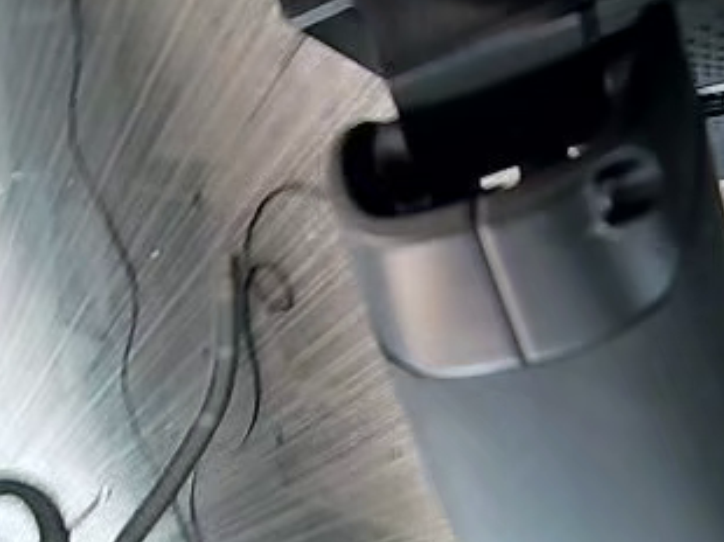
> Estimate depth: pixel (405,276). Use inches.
2.2
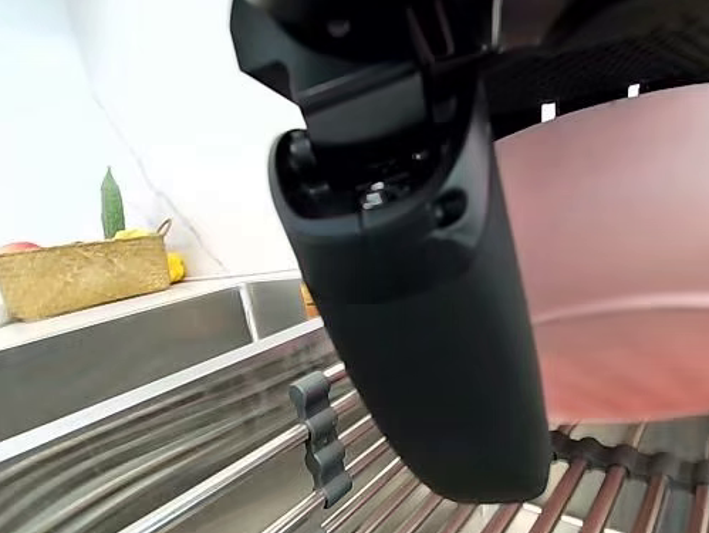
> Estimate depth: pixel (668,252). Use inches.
3.0
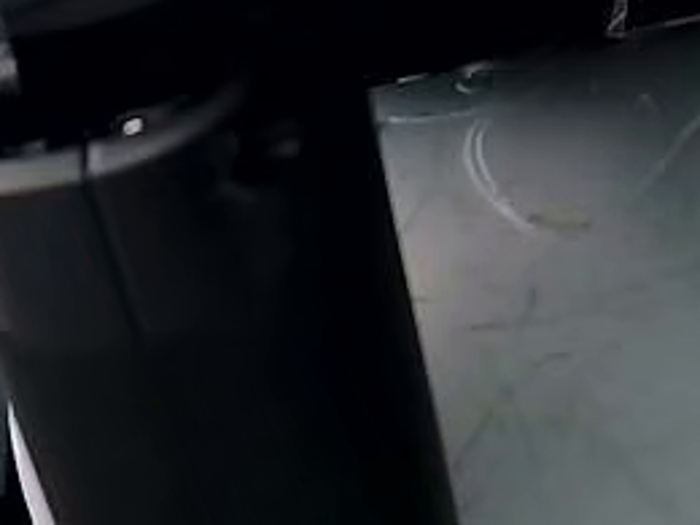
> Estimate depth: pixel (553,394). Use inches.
3.3
